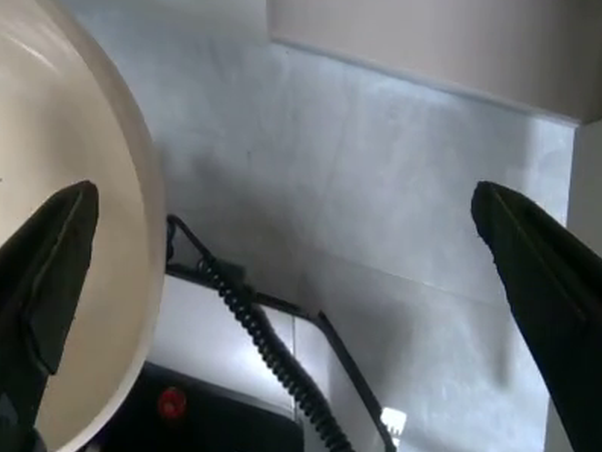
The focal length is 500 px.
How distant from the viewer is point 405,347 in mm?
755

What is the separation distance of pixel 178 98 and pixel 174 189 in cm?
13.2

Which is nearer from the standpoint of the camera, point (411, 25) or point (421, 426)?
point (411, 25)

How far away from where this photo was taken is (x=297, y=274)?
0.733 metres

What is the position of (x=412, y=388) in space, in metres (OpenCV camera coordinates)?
(0.163, 0.241, 0.765)

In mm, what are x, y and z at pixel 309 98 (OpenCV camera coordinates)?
(10, -181, 701)

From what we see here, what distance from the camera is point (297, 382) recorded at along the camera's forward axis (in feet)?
1.471

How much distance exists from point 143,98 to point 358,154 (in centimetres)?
31.9

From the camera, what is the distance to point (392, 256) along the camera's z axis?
729 mm

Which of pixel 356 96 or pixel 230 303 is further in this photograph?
pixel 356 96

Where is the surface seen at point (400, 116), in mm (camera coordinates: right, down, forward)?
(137, -153, 704)

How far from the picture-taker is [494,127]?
701mm

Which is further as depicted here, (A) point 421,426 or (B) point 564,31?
(A) point 421,426

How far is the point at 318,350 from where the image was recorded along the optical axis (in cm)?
48.0

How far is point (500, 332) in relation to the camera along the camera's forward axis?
0.746m

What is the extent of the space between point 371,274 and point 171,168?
1.081 ft

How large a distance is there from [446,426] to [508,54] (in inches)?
21.03

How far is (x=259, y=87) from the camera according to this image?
698 millimetres

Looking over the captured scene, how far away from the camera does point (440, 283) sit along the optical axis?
73.5 cm

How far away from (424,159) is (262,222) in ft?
0.806
